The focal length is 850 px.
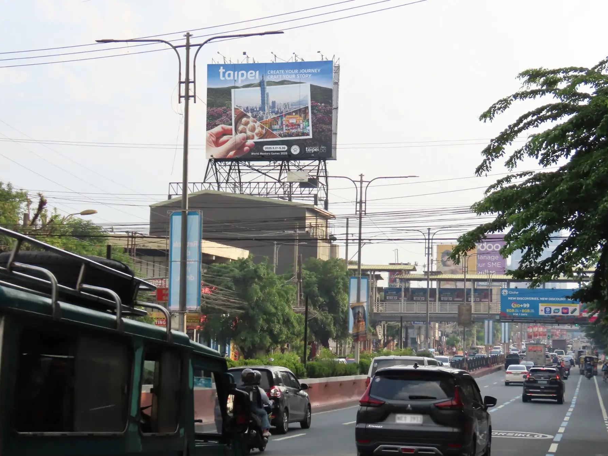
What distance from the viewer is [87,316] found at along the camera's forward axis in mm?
4764

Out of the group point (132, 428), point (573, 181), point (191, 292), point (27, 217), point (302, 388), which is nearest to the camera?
point (132, 428)

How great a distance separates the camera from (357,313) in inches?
1668

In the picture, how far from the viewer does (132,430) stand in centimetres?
532

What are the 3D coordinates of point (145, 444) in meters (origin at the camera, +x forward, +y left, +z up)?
(5.54, 1.03, -1.41)

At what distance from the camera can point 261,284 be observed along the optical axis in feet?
185

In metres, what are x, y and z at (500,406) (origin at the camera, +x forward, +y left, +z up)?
(34.38, -7.96, -7.26)

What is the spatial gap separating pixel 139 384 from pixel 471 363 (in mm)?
71486

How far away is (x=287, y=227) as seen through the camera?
7733cm

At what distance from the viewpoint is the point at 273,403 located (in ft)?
65.8

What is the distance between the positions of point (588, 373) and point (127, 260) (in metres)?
43.4

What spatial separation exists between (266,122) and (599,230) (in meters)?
53.6

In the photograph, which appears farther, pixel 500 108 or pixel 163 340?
pixel 500 108

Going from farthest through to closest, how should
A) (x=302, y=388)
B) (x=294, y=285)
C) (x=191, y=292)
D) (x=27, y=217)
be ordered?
(x=294, y=285)
(x=27, y=217)
(x=191, y=292)
(x=302, y=388)

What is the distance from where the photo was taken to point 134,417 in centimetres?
533

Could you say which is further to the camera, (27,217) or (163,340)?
(27,217)

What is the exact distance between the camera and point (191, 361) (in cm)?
626

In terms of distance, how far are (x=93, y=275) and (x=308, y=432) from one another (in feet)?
53.0

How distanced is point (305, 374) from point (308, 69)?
1437 inches

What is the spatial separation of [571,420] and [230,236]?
180 feet

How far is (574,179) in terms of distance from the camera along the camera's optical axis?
1569cm

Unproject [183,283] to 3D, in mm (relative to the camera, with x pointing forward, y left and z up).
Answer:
(24134, 3408, -1573)

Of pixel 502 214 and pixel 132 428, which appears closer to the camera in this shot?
pixel 132 428
